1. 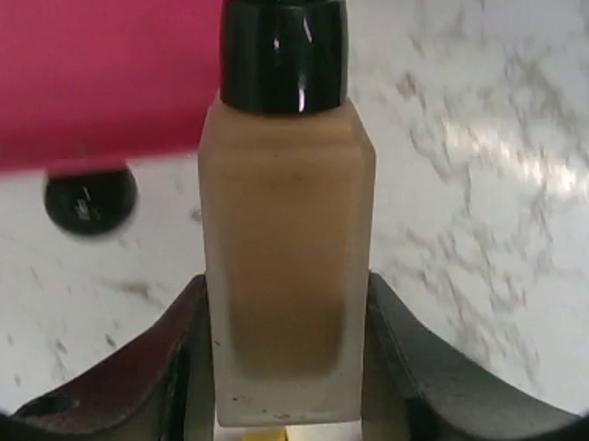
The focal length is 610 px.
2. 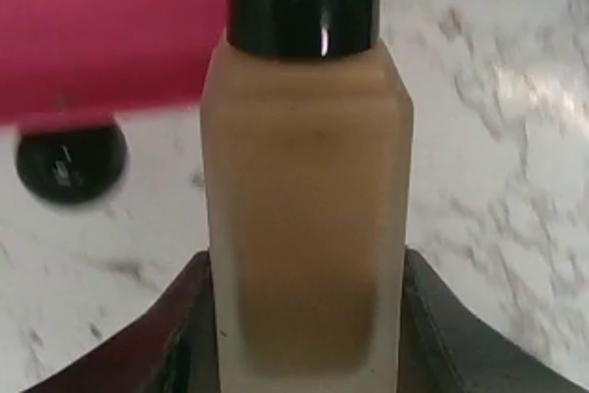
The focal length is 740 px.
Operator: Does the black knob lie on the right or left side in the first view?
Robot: left
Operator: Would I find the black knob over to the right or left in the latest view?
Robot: left
